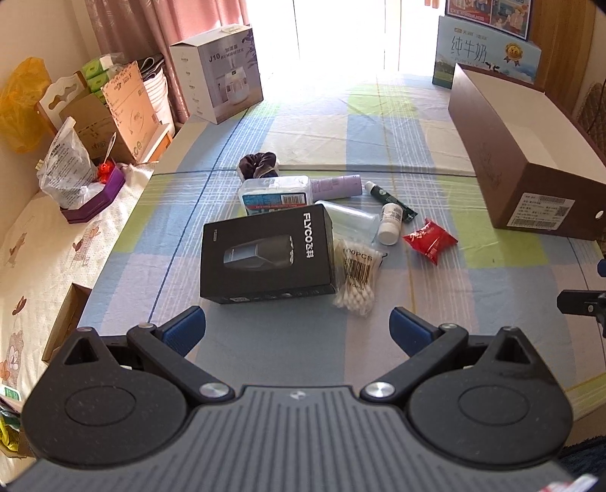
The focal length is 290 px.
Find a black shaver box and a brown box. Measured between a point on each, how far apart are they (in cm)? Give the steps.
Black shaver box: at (276, 255), depth ≈ 25.5 cm
Brown box: at (131, 117), depth ≈ 102.8 cm
Gap in the image plane ≈ 93.7 cm
Depth gap = 102.8 − 25.5 = 77.3 cm
Straight-line distance = √(gap in the image plane² + depth gap²) = √(93.7² + 77.3²) = 121.5 cm
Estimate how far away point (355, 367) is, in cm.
24.4
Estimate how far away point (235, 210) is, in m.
0.387
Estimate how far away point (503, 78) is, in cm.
40.8
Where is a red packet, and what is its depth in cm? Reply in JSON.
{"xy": [430, 240], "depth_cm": 29.5}
